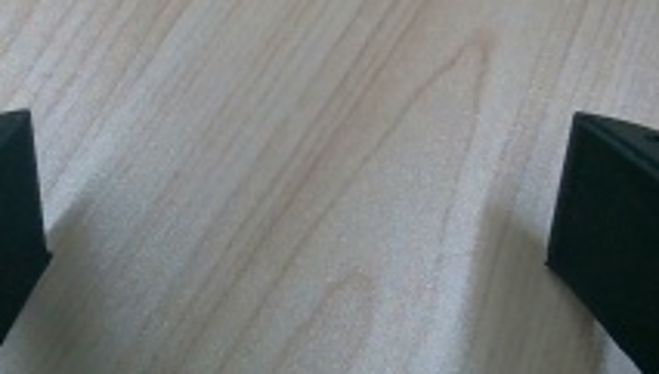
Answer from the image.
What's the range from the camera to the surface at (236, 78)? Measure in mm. The distance from the camera to the surface at (236, 78) is 113 millimetres.
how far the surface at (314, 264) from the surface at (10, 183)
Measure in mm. The segment joining the surface at (314, 264) and the surface at (10, 183) has a length of 45 millimetres.
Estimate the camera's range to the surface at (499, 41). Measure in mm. The surface at (499, 41) sits 122 millimetres from the camera.
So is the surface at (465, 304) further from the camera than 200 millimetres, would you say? No.
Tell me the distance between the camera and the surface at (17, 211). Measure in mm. From where the picture was taken, the surface at (17, 211) is about 81 millimetres away.
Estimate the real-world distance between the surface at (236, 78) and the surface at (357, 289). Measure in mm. Taking depth into account, the surface at (236, 78) and the surface at (357, 289) are 41 millimetres apart.
